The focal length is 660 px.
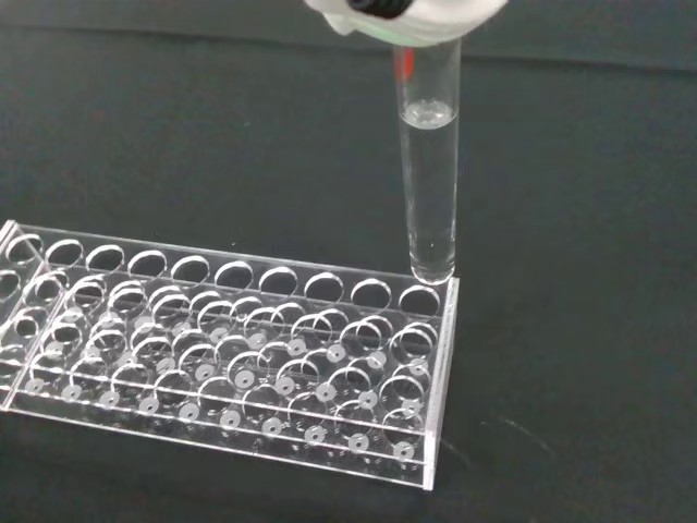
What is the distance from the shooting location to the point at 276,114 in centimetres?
51.4

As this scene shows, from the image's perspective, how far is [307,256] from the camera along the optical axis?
42.9 centimetres

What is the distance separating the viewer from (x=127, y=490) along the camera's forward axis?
1.126ft

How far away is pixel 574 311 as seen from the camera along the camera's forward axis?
0.394 m

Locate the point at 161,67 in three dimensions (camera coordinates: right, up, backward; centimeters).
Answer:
(-15.8, 16.3, -55.7)

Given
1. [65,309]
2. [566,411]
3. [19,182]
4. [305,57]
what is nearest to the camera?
[566,411]

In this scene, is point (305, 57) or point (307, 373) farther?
point (305, 57)

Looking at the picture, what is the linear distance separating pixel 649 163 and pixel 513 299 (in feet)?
0.500

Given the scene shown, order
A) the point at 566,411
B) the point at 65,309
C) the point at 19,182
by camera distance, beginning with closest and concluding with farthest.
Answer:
1. the point at 566,411
2. the point at 65,309
3. the point at 19,182

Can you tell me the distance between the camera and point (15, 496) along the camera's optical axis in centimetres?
34.4

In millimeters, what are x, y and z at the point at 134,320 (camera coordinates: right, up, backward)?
(-132, -35, -405)

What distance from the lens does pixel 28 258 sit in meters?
0.431

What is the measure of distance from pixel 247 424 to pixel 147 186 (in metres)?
0.202

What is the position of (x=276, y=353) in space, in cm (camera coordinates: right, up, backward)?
(-4.4, -5.3, -38.5)

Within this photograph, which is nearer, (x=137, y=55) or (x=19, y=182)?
(x=19, y=182)

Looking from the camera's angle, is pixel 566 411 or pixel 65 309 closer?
pixel 566 411

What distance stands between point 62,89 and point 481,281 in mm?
376

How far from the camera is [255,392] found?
14.58 inches

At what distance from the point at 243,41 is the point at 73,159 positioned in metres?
0.178

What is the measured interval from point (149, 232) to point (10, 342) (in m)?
0.108

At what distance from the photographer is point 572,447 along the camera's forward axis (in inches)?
13.59

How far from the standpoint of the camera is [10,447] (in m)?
0.361

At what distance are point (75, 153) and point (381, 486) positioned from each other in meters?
0.336
